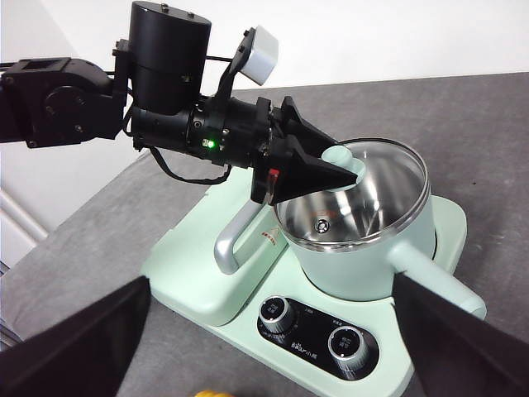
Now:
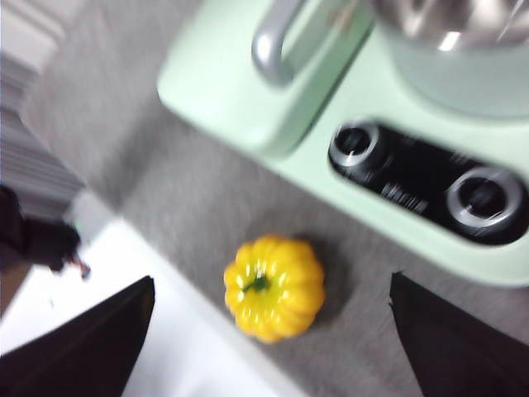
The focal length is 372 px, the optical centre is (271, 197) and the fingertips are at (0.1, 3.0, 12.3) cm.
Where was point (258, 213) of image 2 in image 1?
[200, 379]
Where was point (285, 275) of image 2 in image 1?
out of view
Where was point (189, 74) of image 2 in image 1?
[168, 263]
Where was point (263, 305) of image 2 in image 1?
out of view
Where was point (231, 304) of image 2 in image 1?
out of view
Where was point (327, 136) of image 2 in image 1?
[256, 308]
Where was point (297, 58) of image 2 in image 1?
[241, 256]
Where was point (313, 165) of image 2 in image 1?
[246, 329]
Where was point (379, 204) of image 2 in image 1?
[288, 356]
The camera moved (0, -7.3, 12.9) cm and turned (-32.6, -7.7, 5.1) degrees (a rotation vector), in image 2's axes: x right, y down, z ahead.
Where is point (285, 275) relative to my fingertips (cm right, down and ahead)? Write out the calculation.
Match in image 1: out of view, so can't triangulate
Depth ≈ 27.7 cm
Right of the camera = (x − centre x) × depth / focal length = (285 − 271) × 27.7 / 372 = 1.0 cm
Down from the camera = (y − centre y) × depth / focal length = (275 − 197) × 27.7 / 372 = 5.8 cm
Offset = (right, down, depth) − fingertips = (1.0, 5.8, 27.7) − (0.1, 3.0, 12.3) = (0.9, 2.8, 15.4) cm
Between the fingers? no
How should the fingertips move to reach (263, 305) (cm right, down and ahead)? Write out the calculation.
Match in image 1: out of view, so can't triangulate
Depth ≈ 28.0 cm
Right of the camera = (x − centre x) × depth / focal length = (263 − 271) × 28.0 / 372 = -0.6 cm
Down from the camera = (y − centre y) × depth / focal length = (305 − 197) × 28.0 / 372 = 8.1 cm
Offset = (right, down, depth) − fingertips = (-0.6, 8.1, 28.0) − (0.1, 3.0, 12.3) = (-0.7, 5.1, 15.7) cm
Between the fingers? no
